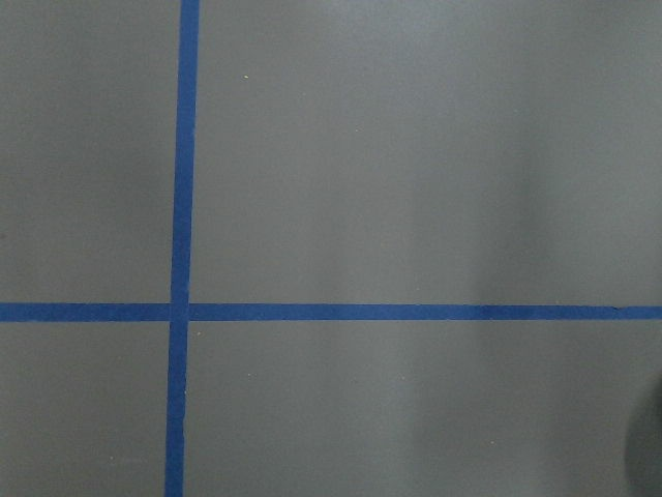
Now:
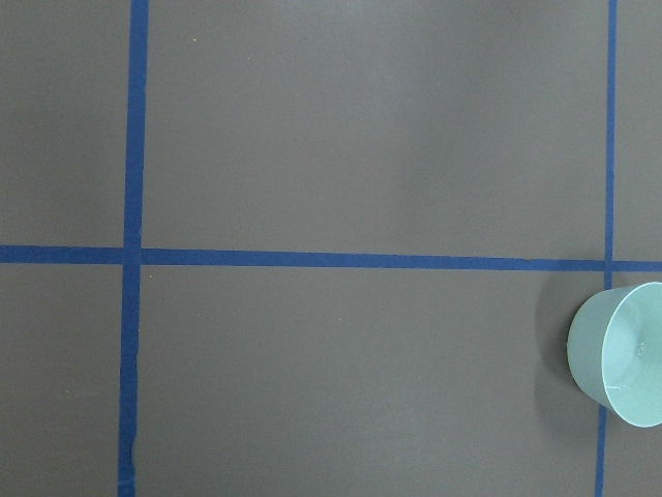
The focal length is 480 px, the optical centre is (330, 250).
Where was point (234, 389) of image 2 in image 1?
[286, 456]
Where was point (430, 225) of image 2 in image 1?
[506, 270]
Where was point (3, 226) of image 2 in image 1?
[47, 283]
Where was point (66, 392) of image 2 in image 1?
[110, 459]
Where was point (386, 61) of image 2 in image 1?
[456, 89]
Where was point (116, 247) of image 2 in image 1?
[162, 303]
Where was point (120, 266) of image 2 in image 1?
[167, 323]
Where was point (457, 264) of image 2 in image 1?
[537, 314]
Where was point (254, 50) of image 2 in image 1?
[311, 84]
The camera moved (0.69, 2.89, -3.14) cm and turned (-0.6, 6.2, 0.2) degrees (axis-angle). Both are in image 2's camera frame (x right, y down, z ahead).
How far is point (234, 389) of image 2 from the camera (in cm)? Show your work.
Same point in image 1: (286, 456)
Lens distortion: small
With the camera's turn undone = (286, 456) rotated by (0.6, -6.2, -0.2) degrees = (234, 454)
Shift in y = 454 - 389 = 65 px
Pixels from centre = 454 - 250 = 204 px
Depth = (focal length * move down - pixels from centre * move ahead) / shift = (480 * 2.89 - 204 * (-3.14)) / 65 = (1387.2 - (-640.56)) / 65 = 2027.76 / 65 = 31.2 cm
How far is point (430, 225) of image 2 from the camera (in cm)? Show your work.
Same point in image 1: (506, 270)
Lens distortion: small
With the camera's turn undone = (506, 270) rotated by (0.6, -6.2, -0.2) degrees = (449, 264)
Shift in y = 264 - 225 = 39 px
Pixels from centre = 264 - 250 = 14 px
Depth = (focal length * move down - pixels from centre * move ahead) / shift = (480 * 2.89 - 14 * (-3.14)) / 39 = (1387.2 - (-43.96)) / 39 = 1431.16 / 39 = 36.7 cm
